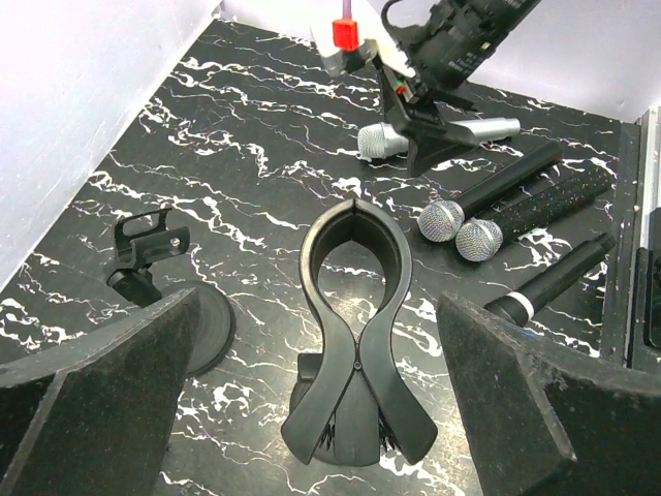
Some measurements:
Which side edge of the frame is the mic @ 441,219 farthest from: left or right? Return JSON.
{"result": "left"}
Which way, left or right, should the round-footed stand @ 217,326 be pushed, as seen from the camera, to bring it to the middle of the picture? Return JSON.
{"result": "right"}
